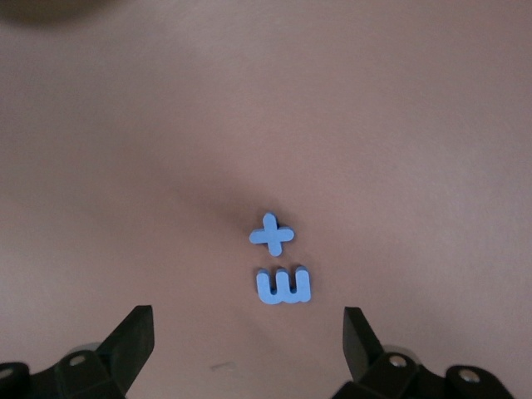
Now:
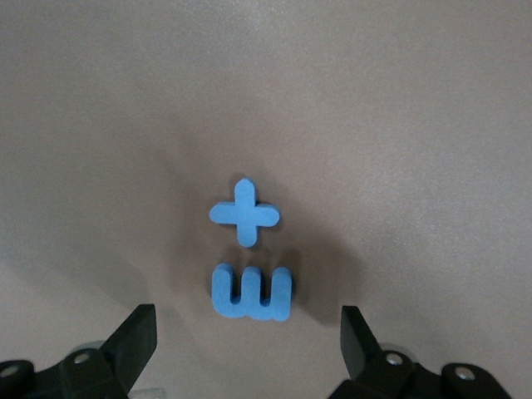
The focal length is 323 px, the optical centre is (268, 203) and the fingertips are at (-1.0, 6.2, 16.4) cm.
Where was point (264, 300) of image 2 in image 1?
[292, 289]
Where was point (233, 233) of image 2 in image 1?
[266, 249]
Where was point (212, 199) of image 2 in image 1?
[249, 228]
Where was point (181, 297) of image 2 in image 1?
[237, 294]
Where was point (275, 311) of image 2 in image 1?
[300, 295]
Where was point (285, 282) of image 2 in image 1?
[304, 276]
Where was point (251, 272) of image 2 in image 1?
[281, 272]
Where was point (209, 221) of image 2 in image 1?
[249, 243]
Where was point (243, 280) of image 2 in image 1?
[277, 278]
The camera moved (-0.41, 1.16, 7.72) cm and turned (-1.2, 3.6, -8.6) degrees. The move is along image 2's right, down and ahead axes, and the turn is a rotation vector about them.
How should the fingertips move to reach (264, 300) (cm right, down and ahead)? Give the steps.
Same point in image 1: (292, 289)
Lens distortion: small
Corrected for the turn = (292, 289) rotated by (1.2, -3.6, 8.6) degrees = (259, 283)
Parallax in y = 283 - 300 = -17 px
Pixels from centre = 283 - 203 = 80 px
Depth = (focal length * move down - pixels from centre * move ahead) / parallax = (323 * 1.16 - 80 * 7.72) / (-17) = (374.68 - 617.6) / (-17) = -242.92 / (-17) = 14.3 cm
Right of the camera = (x - centre x) * depth / focal length = (264 - 268) * 14.3 / 323 = -0.2 cm
Down from the camera = (y - centre y) * depth / focal length = (300 - 203) * 14.3 / 323 = 4.3 cm
From the fingertips = (right, down, depth) - fingertips = (-0.2, 4.3, 14.3) - (-1.0, 6.2, 16.4) = (0.8, -1.9, -2.1) cm
Between the fingers? no
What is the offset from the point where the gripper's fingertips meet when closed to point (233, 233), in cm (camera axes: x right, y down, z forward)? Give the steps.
Same point in image 1: (266, 249)
Lens distortion: small
Corrected for the turn = (266, 249) rotated by (1.2, -3.6, 8.6) degrees = (239, 240)
Parallax in y = 240 - 233 = 7 px, too small to triangulate
Estimated depth: about 14.9 cm
Right of the camera = (x - centre x) * depth / focal length = (233 - 268) * 14.9 / 323 = -1.6 cm
Down from the camera = (y - centre y) * depth / focal length = (233 - 203) * 14.9 / 323 = 1.4 cm
From the fingertips = (right, down, depth) - fingertips = (-1.6, 1.4, 14.9) - (-1.0, 6.2, 16.4) = (-0.6, -4.8, -1.5) cm
Between the fingers? no
